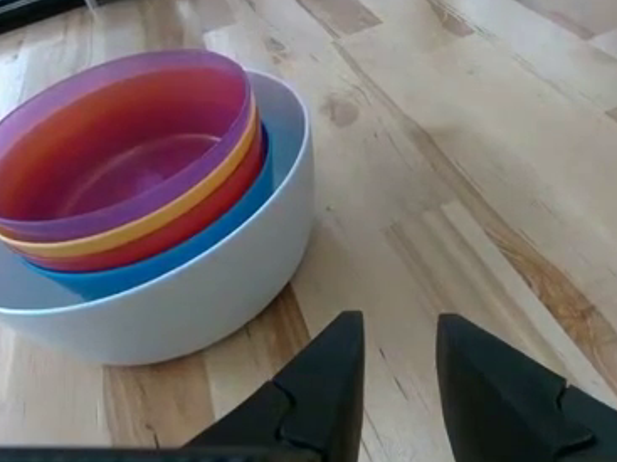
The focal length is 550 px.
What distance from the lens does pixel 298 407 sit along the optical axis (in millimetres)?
67

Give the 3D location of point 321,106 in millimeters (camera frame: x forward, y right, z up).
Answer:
(353, 9, 80)

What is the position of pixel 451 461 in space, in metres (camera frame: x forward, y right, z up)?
(0.172, 0.047, -0.076)

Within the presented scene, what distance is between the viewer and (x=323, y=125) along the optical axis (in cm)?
33.6

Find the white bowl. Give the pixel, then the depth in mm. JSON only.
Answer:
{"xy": [207, 288], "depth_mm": 200}

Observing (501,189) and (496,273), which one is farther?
(501,189)

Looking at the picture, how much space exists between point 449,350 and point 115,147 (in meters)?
0.237

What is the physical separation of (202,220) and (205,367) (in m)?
0.066

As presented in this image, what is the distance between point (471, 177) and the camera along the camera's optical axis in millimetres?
268

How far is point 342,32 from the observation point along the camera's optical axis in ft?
1.397

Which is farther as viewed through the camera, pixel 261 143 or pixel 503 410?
pixel 261 143

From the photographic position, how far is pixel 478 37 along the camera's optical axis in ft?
1.200

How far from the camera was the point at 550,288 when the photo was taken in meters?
0.209

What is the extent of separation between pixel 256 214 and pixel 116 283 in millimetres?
58

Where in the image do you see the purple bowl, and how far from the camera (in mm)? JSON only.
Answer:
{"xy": [131, 113], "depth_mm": 281}

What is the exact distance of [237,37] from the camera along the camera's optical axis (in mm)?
468

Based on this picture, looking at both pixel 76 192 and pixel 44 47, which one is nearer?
pixel 76 192

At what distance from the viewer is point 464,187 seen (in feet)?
0.865

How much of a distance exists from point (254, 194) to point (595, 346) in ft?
0.459
